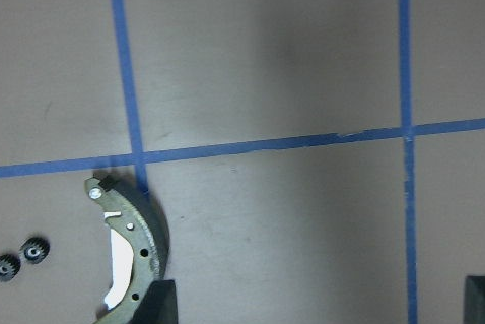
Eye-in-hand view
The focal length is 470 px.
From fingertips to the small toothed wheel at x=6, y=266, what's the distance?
36.3 centimetres.
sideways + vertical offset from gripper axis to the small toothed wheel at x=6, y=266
25.4 centimetres left; 10.0 centimetres down.
